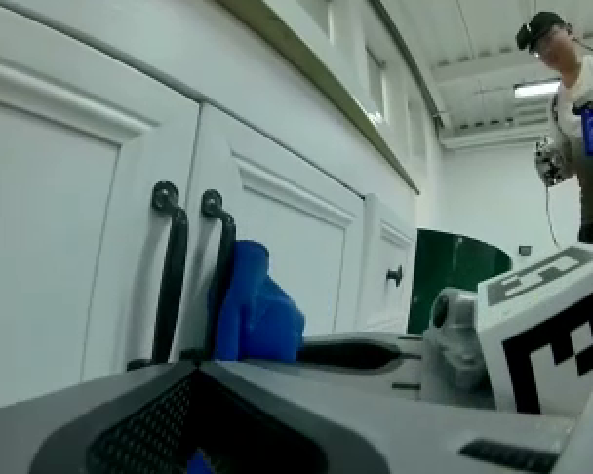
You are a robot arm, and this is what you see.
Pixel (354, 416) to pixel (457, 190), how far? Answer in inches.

Straight line: 182.1 in.

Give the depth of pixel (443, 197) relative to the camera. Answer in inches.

About 162.5 in from the camera.

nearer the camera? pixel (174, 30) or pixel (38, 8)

pixel (38, 8)

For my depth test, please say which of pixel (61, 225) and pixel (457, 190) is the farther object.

Pixel (457, 190) is the farther one.

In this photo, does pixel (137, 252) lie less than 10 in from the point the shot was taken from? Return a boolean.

True

